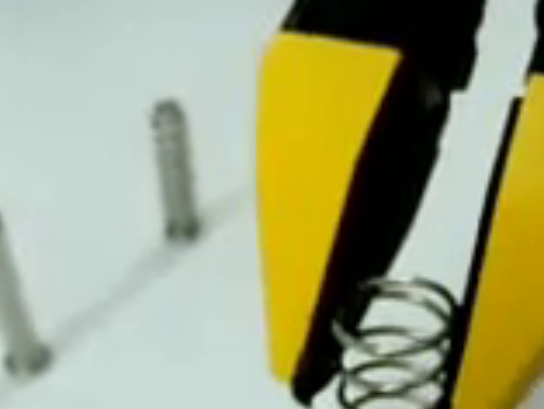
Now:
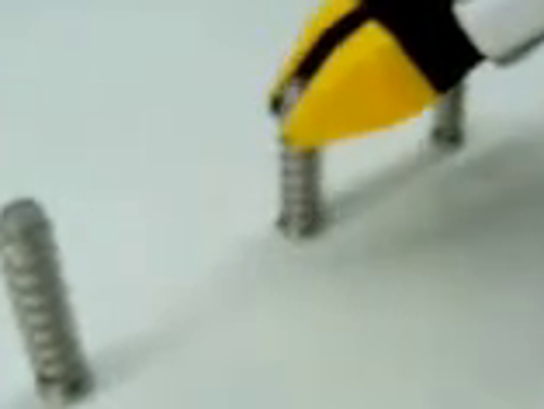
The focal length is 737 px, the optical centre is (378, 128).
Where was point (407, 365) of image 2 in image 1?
out of view
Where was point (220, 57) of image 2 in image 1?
out of view
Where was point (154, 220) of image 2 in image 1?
out of view
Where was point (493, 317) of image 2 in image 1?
out of view
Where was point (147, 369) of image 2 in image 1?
out of view
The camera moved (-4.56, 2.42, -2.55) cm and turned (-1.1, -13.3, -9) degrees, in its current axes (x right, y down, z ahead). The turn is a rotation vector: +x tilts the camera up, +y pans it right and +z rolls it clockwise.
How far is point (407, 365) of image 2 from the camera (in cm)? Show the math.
Match in image 1: out of view, so can't triangulate
Depth by eye ≈ 20.3 cm
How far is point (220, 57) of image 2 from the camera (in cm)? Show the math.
Match in image 1: out of view, so can't triangulate
Depth by eye ≈ 41.8 cm
